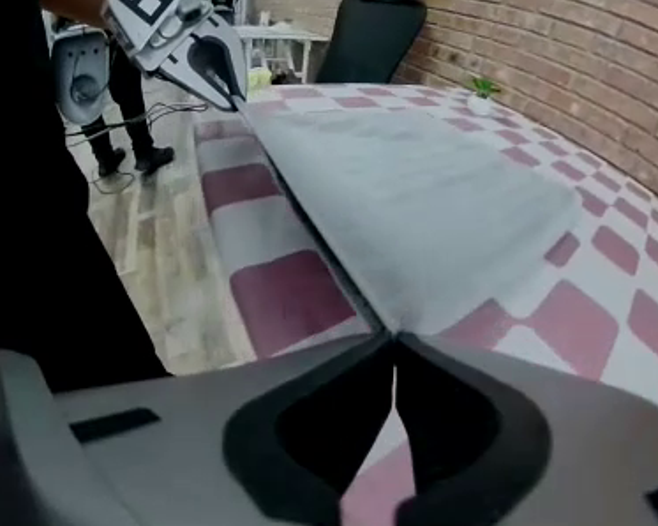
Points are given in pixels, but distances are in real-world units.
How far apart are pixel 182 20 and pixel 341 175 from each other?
250mm

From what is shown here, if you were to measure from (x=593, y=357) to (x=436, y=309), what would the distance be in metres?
0.133

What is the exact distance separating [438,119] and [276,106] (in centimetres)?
30.4

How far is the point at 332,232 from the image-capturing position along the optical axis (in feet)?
0.698

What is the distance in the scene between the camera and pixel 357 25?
83.6 centimetres

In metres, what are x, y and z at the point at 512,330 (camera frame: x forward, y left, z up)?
(0.160, -0.125, -0.054)

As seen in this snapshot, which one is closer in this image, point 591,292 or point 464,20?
point 591,292

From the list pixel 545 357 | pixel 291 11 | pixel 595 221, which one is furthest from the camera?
pixel 291 11

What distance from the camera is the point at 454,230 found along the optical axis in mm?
217

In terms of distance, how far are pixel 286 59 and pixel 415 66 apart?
0.987 metres

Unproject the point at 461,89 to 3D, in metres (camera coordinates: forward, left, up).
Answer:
(0.660, -0.405, 0.554)

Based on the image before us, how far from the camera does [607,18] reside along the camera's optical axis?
22.7 centimetres

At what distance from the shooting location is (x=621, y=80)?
0.279m

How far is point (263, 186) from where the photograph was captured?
25.7 centimetres

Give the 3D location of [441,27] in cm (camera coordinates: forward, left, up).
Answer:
(65.5, -36.1, 83.6)

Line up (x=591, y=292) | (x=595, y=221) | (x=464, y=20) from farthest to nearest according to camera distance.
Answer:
(x=464, y=20) > (x=595, y=221) > (x=591, y=292)

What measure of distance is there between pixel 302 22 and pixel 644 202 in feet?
7.346

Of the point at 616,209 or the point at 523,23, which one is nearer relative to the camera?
the point at 616,209

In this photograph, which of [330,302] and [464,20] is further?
[464,20]

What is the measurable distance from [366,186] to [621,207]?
45.0cm

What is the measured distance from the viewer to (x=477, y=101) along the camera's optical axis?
1.503 ft

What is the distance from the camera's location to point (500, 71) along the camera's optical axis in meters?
0.556

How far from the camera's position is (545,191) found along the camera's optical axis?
0.903ft
